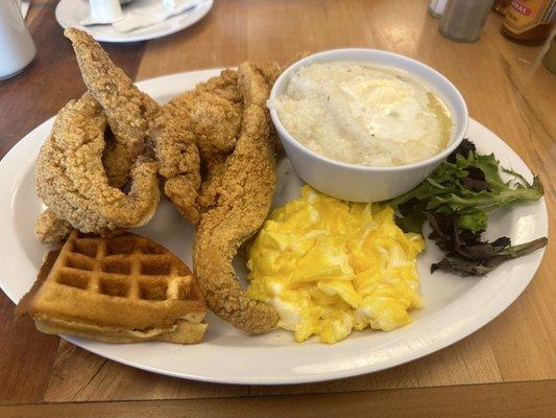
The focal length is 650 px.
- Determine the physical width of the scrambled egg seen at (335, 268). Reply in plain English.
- Probably around 0.097 meters.
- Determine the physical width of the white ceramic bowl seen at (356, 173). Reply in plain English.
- Probably around 0.105 meters.
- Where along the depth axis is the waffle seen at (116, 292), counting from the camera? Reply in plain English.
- I'd say 0.327 meters.
